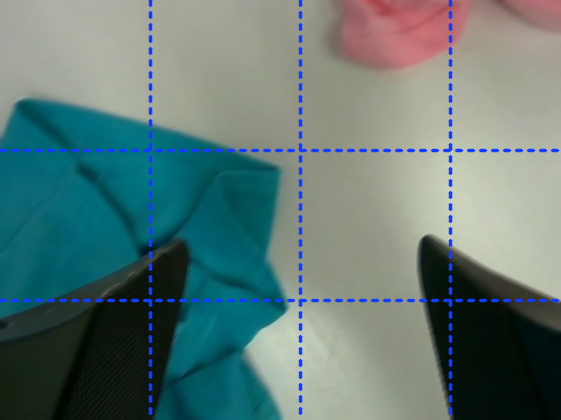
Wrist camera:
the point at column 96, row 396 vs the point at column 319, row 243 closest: point at column 96, row 396
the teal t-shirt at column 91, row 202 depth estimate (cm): 28
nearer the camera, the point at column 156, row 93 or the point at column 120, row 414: point at column 120, row 414
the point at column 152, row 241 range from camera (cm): 29
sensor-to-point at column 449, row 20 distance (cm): 26
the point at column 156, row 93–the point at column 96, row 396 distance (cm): 23
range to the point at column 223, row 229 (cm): 28
